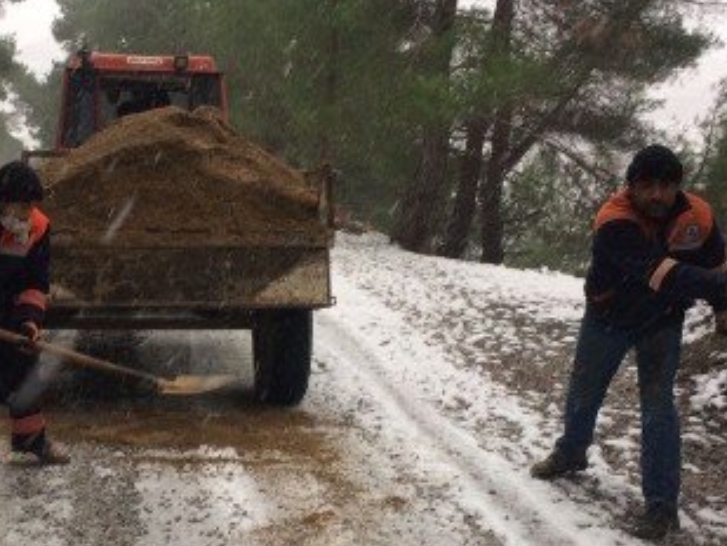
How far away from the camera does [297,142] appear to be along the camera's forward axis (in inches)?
683

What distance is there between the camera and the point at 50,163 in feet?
17.6

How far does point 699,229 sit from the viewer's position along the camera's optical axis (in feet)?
13.4

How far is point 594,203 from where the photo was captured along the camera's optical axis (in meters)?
15.1

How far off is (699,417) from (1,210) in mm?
4382

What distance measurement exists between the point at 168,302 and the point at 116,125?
4.68 feet

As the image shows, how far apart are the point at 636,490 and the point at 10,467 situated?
3109mm

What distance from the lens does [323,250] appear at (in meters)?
4.99

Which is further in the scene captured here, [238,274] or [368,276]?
[368,276]

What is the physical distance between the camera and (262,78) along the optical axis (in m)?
16.3

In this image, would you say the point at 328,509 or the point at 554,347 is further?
the point at 554,347

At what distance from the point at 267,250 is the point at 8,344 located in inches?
58.4

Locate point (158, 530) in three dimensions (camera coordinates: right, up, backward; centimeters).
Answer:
(-87, -110, -366)

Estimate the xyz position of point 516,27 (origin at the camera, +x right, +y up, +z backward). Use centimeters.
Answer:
(205, 342, -1344)

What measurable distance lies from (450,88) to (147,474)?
326 inches

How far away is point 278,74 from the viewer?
618 inches

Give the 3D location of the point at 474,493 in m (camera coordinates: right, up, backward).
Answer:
(0.51, -1.06, -4.38)

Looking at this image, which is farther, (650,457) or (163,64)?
(163,64)

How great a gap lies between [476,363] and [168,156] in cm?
320

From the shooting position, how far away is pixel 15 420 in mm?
4193

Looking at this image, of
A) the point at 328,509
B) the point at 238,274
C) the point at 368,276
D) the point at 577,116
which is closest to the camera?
the point at 328,509

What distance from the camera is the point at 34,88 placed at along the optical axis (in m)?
39.9

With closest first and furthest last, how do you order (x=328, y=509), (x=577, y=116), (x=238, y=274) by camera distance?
(x=328, y=509) → (x=238, y=274) → (x=577, y=116)
